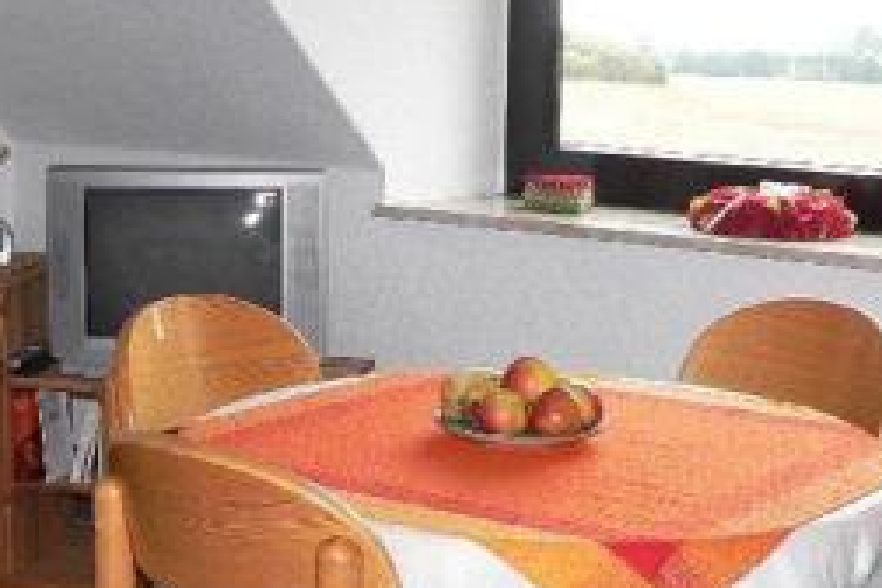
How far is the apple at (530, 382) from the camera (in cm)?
310.9
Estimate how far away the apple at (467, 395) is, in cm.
310.7
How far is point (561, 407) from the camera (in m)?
3.051
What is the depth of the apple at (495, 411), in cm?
303.7
